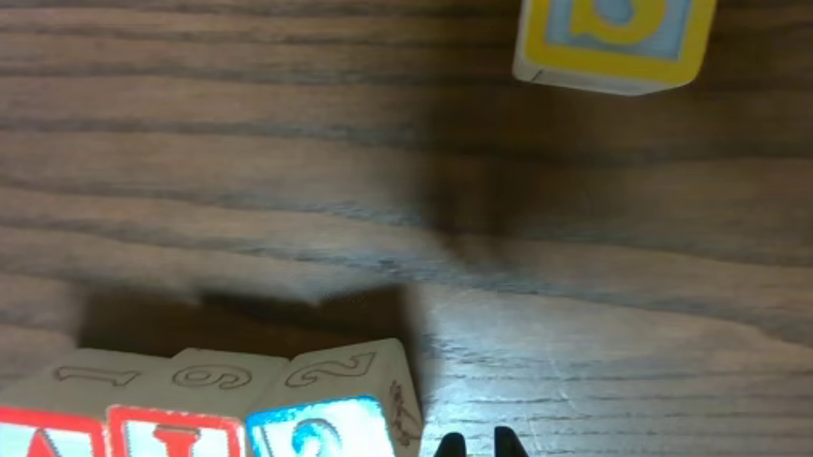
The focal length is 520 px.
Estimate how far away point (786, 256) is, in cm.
12.4
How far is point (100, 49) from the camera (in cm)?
11.7
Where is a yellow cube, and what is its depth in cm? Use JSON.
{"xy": [615, 39], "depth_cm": 8.6}
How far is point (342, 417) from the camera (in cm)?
10.8
